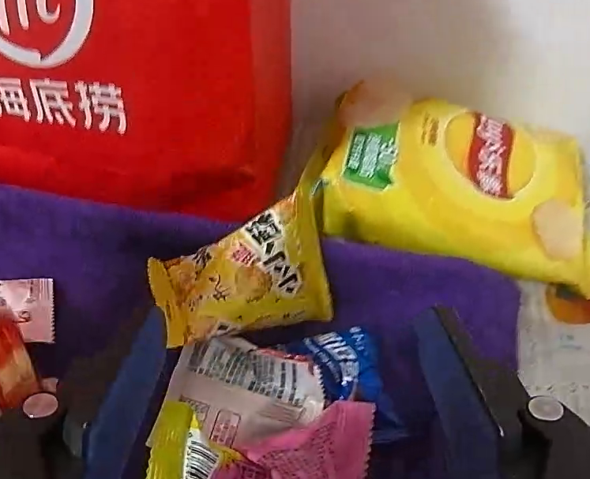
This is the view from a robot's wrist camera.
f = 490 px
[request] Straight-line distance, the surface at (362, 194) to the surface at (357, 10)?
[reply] 12.1 centimeters
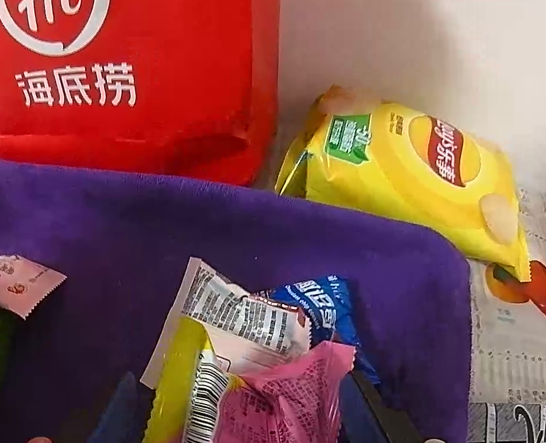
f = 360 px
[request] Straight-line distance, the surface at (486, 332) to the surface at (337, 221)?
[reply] 11.9 centimeters
